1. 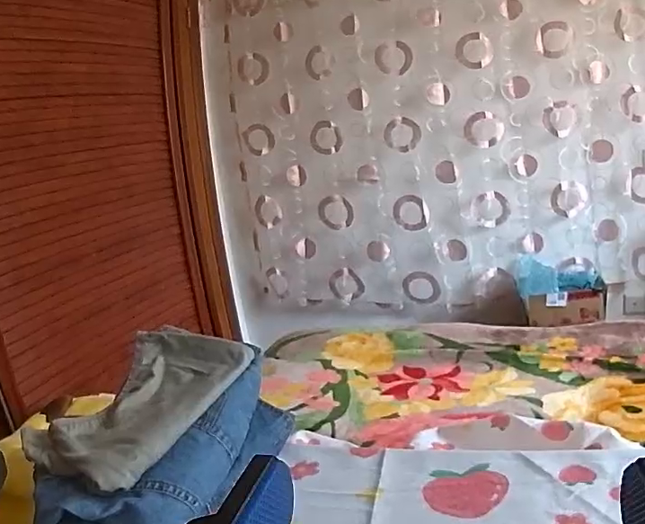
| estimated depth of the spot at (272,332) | 2.53 metres |
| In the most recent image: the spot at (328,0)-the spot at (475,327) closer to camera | the spot at (475,327) |
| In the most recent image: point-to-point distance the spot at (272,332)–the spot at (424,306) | 0.72 metres |
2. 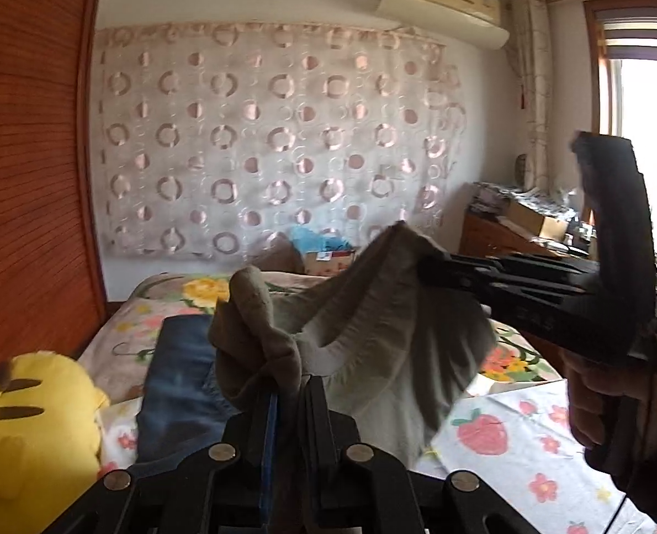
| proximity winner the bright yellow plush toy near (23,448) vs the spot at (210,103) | the bright yellow plush toy near (23,448) |
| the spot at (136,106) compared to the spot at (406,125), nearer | the spot at (136,106) |
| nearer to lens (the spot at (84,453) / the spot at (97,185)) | the spot at (84,453) |
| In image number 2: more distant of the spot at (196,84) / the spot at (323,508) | the spot at (196,84) |
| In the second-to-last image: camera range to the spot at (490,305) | 2.11 metres |
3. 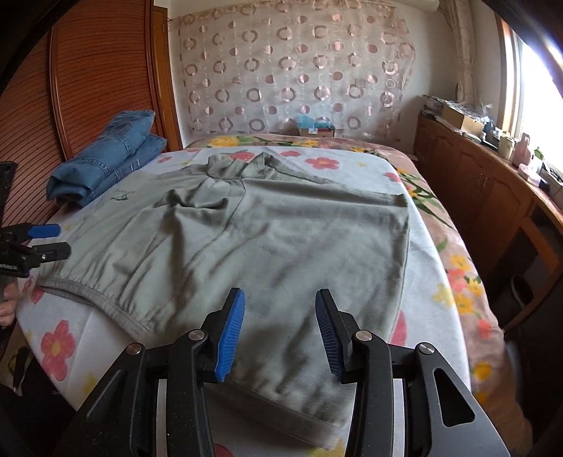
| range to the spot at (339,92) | 1.57 metres |
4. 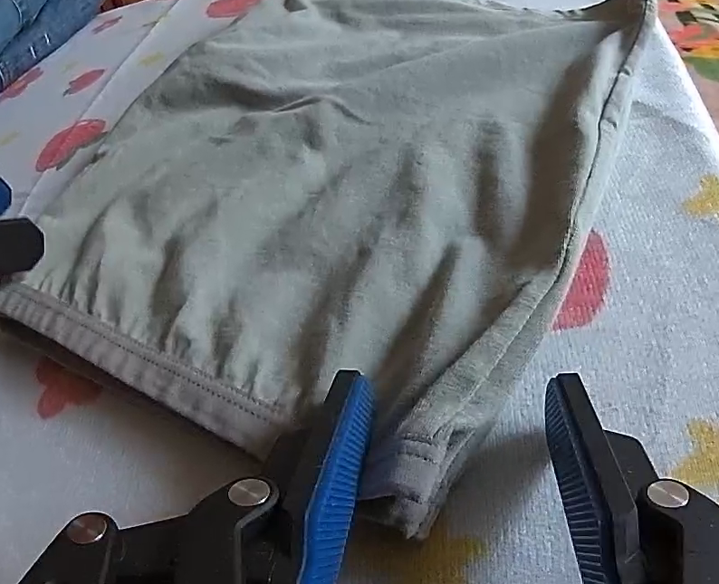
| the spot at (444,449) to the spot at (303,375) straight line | 0.04 metres |
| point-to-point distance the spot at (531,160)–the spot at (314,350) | 0.10 metres |
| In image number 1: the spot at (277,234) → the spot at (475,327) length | 1.13 metres |
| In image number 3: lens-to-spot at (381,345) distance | 0.07 metres |
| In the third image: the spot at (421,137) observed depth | 1.53 metres |
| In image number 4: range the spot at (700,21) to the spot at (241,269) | 1.01 metres |
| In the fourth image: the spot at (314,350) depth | 0.16 metres |
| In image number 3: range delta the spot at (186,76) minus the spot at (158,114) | 0.55 metres |
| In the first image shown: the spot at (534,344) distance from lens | 1.35 metres |
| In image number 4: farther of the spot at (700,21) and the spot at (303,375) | the spot at (700,21) |
